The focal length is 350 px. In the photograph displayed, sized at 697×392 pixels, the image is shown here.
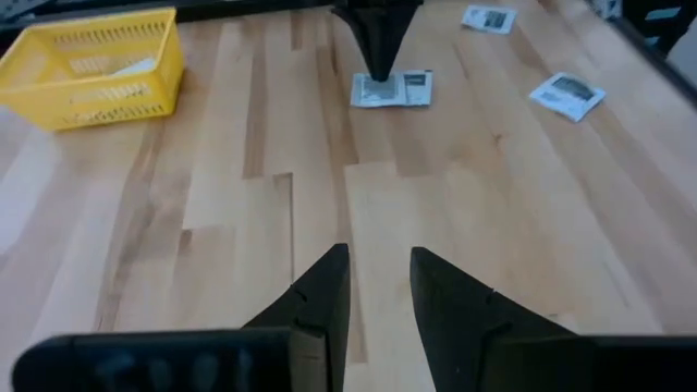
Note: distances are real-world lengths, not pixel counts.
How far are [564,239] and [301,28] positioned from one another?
36.7 cm

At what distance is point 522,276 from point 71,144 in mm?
410

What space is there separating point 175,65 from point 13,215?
0.196 metres

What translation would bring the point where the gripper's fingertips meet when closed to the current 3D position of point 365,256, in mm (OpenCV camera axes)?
(0, 21, 140)

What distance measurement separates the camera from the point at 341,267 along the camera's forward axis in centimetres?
8.9

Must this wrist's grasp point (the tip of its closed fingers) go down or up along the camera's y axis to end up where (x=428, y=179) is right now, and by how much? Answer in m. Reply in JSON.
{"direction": "up", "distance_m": 0.035}

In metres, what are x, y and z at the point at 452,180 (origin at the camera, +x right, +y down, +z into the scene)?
(0.081, -0.015, 0.284)

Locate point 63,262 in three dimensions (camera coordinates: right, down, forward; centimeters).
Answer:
(-21.6, 4.8, 26.2)

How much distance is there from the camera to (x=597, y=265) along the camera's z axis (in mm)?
234

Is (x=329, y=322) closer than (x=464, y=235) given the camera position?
Yes

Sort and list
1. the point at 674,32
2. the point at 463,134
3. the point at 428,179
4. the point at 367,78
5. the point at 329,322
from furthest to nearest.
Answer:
the point at 674,32 → the point at 367,78 → the point at 463,134 → the point at 428,179 → the point at 329,322

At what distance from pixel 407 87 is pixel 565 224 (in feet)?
0.624

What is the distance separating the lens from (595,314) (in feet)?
0.710

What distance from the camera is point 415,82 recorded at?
35.5 cm

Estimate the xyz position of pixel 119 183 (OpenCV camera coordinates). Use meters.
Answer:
(-0.202, -0.014, 0.304)

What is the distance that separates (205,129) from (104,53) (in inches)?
6.66

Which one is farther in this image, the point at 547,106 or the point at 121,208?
the point at 547,106

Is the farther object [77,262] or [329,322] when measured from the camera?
[77,262]

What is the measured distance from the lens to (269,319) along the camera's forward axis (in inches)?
2.46

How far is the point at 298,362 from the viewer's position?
0.043 meters

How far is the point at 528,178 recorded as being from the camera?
27.9cm

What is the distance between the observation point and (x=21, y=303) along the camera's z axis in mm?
244

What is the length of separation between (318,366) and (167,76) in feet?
1.178

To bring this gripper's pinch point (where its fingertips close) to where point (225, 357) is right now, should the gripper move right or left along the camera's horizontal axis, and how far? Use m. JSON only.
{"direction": "left", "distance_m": 0.023}

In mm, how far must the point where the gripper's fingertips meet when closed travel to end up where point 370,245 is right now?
146

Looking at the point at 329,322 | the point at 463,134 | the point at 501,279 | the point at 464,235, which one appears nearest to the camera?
the point at 329,322

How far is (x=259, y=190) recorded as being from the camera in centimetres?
29.0
